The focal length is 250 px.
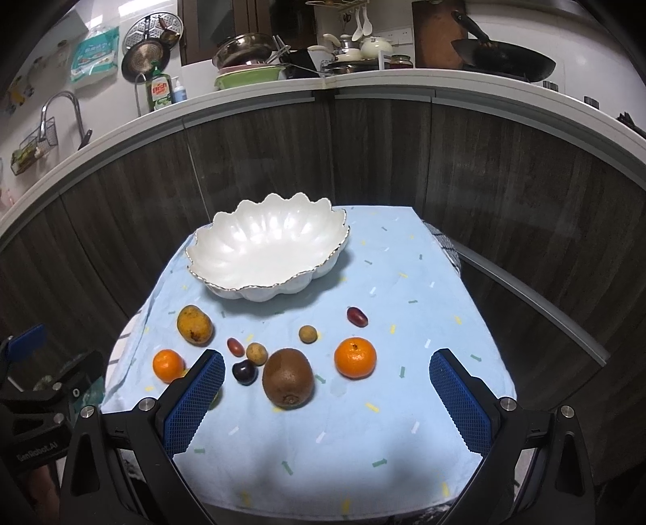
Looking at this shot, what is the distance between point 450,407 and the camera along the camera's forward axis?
0.08 meters

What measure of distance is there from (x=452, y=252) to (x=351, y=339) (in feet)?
0.95

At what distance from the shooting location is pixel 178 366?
0.26 metres

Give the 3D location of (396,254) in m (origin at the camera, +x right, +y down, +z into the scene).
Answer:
(0.124, -0.041, 0.429)

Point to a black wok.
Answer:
(504, 60)

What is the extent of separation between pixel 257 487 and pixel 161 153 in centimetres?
68.9

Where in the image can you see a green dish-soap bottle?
(161,90)

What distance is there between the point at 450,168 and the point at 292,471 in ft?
1.89

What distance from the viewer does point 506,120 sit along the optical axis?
0.28 meters

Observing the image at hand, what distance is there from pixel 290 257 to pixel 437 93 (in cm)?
45.5

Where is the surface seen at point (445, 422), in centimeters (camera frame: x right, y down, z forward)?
(12.3, 15.0, 20.6)

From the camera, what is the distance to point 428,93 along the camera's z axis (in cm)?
38.4

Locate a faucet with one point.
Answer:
(77, 112)

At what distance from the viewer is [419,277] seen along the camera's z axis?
0.38 metres

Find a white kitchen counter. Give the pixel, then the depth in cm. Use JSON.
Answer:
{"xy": [250, 91], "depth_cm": 49.4}

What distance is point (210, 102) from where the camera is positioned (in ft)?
1.49

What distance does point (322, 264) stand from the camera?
13.09 inches

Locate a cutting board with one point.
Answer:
(434,34)

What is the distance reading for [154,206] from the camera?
528mm

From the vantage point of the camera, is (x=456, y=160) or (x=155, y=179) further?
(x=155, y=179)

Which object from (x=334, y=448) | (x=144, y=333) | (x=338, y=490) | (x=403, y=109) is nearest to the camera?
(x=338, y=490)

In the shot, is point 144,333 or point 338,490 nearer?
point 338,490
